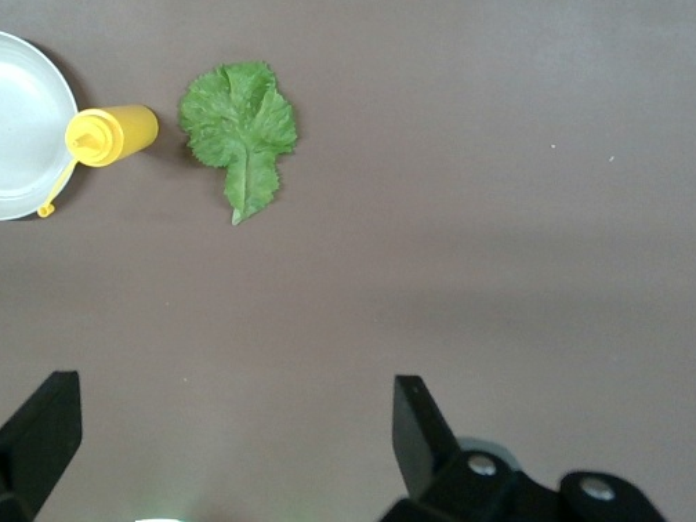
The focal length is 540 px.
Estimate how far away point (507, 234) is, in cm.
58.3
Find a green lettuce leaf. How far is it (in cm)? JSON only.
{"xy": [238, 122], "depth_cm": 55.2}
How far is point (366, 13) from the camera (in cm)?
54.3
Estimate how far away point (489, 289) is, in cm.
59.6
